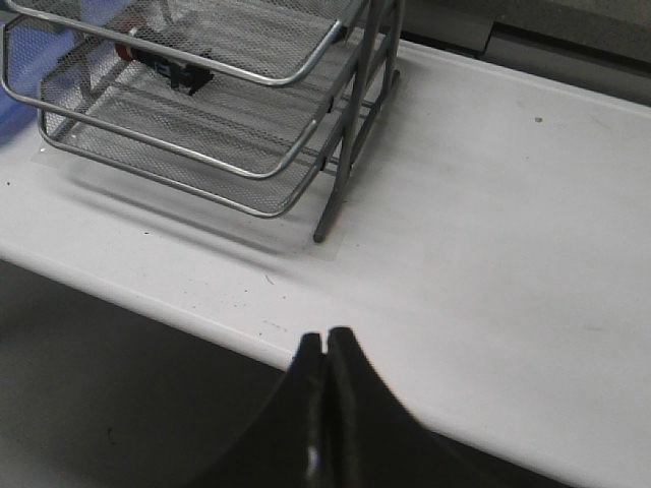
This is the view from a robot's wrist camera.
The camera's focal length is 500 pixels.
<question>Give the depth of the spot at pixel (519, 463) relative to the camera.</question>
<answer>355 millimeters</answer>
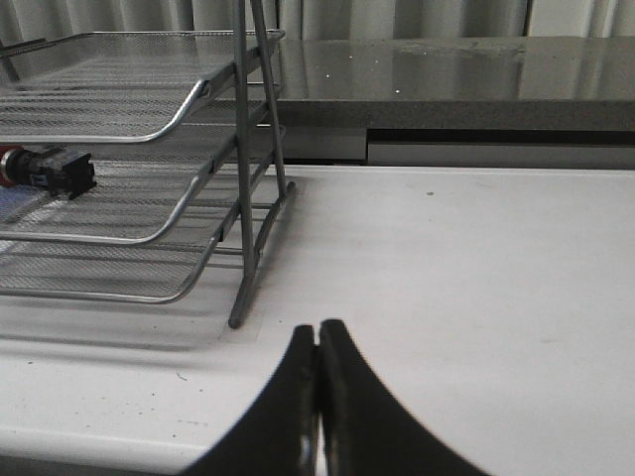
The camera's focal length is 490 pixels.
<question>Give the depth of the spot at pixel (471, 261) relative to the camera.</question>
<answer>473 millimeters</answer>
